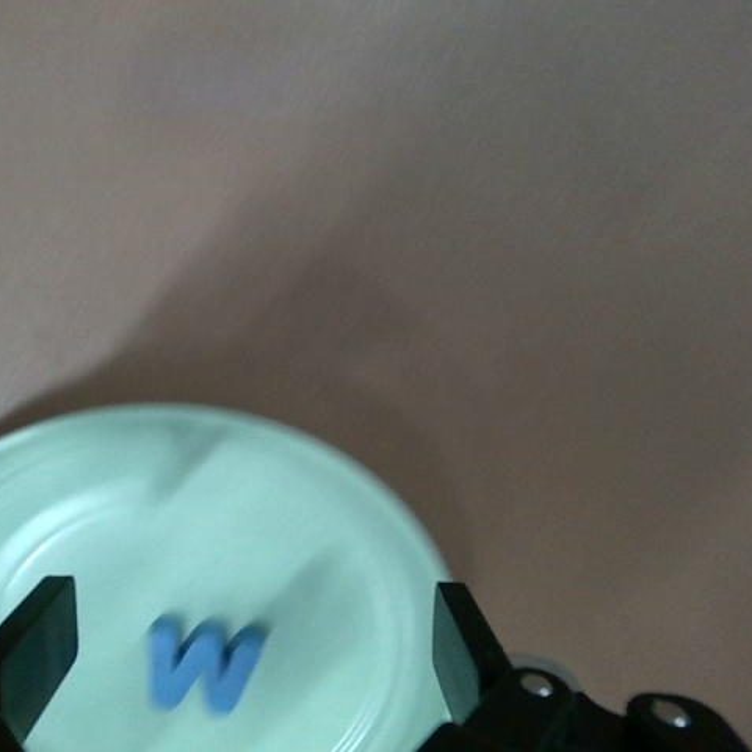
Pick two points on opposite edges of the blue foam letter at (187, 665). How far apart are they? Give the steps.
Actual size ≈ 3.5 cm
Opposite edges: (150, 661), (252, 672)
Apparent size = √((252 − 150)² + (672 − 661)²) = 103 px
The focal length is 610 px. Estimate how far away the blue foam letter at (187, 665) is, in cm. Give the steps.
Depth = focal length × actual size / apparent size = 610 × 3.5 / 103 = 20.7 cm
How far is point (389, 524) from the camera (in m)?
0.192
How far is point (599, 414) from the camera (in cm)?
21.7
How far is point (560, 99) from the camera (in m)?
0.189
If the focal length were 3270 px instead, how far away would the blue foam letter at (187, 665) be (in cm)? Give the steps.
Depth = focal length × actual size / apparent size = 3270 × 3.5 / 103 = 111.1 cm
